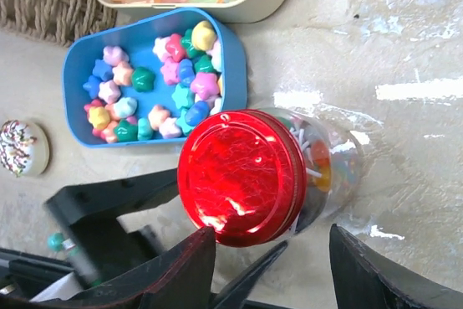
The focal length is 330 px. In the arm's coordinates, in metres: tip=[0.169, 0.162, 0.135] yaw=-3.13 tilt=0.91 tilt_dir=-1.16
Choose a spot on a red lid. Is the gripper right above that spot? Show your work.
Red lid: pixel (242, 172)
Spot straight below the gripper: (270, 234)
Offset right in the image ≈ -0.011 m
Offset up in the image ≈ 0.027 m
Image right, in the arm's axes = (cos(yaw), sin(yaw)) = (cos(-3.13), sin(-3.13)) = (-1.000, -0.012)
Image up, in the arm's axes = (-sin(yaw), cos(yaw)) = (0.012, -1.000)
Move = offset right × image right + offset up × image up = -0.011 × (-1.000, -0.012) + 0.027 × (0.012, -1.000) = (0.011, -0.027) m
New position = tip + move = (0.169, 0.162) + (0.011, -0.027) = (0.180, 0.135) m
Length of the move = √(0.011² + (-0.027)²) = 0.029 m
Lined up (within 0.02 m)? 0.029 ≥ 0.02, so no
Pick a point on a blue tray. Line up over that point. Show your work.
Blue tray: pixel (134, 38)
Spot straight below the gripper: (270, 234)
Offset right in the image ≈ -0.184 m
Offset up in the image ≈ 0.152 m
Image right, in the arm's axes = (cos(yaw), sin(yaw)) = (cos(-3.13), sin(-3.13)) = (-1.000, -0.012)
Image up, in the arm's axes = (-sin(yaw), cos(yaw)) = (0.012, -1.000)
Move = offset right × image right + offset up × image up = -0.184 × (-1.000, -0.012) + 0.152 × (0.012, -1.000) = (0.186, -0.150) m
New position = tip + move = (0.169, 0.162) + (0.186, -0.150) = (0.355, 0.012) m
Length of the move = √(0.186² + (-0.150)²) = 0.239 m
Lined up before the move (within 0.02 m)? 0.239 ≥ 0.02, so no
